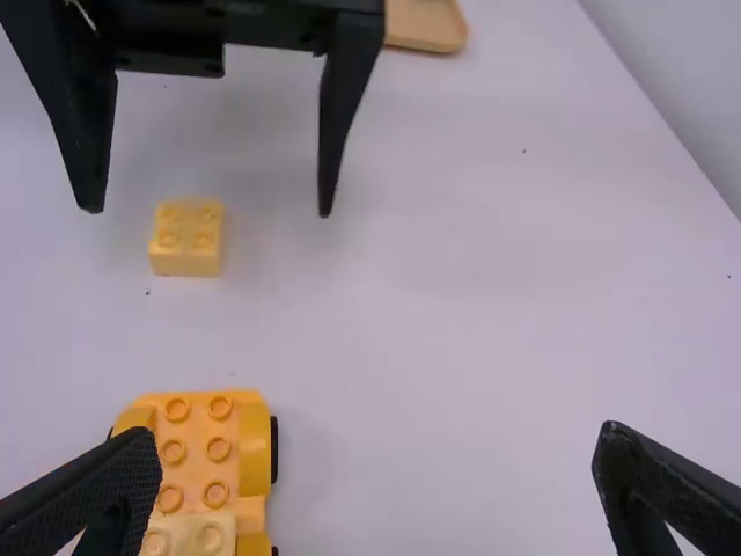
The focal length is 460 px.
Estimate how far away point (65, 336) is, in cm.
20.2
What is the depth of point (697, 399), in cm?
25.9
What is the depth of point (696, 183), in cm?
38.8
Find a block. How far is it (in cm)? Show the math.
Position in the image: (186, 248)
Opposite edges: (185, 199), (185, 276)
Size in pixels = 276 − 199 = 77 px
Physical size ≈ 3.9 cm
Distance = focal length × physical size ÷ size in pixels = 460 × 3.9 ÷ 77 = 23.3 cm
